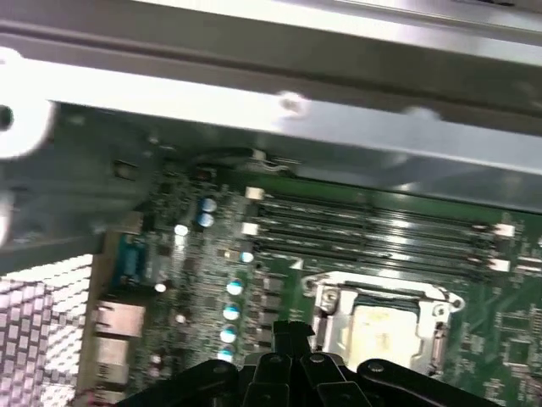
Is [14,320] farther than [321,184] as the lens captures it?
No

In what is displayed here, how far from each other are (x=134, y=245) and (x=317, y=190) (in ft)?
0.38

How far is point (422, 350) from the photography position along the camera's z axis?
203mm

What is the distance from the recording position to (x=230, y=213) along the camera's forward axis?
207 millimetres

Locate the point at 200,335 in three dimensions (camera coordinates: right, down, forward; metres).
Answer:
(-0.042, 0.079, 0.207)

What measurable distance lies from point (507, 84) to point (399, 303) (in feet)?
0.56

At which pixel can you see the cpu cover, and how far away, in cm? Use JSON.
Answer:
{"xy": [328, 308], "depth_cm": 20.4}

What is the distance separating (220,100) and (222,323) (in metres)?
0.17

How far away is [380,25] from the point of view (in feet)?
0.77

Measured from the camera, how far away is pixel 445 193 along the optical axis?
194 millimetres

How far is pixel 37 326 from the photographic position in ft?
0.44

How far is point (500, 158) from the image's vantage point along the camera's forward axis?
60 mm

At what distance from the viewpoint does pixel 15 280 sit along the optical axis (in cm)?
11.7

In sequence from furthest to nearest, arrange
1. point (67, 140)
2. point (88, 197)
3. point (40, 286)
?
point (40, 286) → point (88, 197) → point (67, 140)

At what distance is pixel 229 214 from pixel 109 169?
99 millimetres

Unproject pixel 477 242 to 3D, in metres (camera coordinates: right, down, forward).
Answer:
(0.129, 0.022, 0.206)

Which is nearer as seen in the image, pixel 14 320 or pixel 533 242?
pixel 14 320

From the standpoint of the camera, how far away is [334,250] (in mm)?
208
